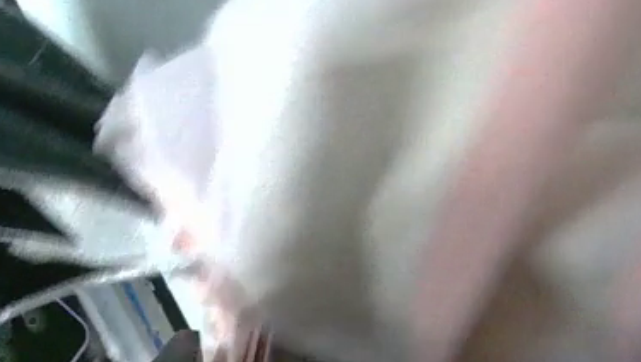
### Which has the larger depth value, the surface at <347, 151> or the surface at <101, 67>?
The surface at <101, 67>

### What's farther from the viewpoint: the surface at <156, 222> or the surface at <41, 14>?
The surface at <41, 14>

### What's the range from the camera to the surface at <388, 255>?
114 millimetres

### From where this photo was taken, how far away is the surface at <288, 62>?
111 millimetres

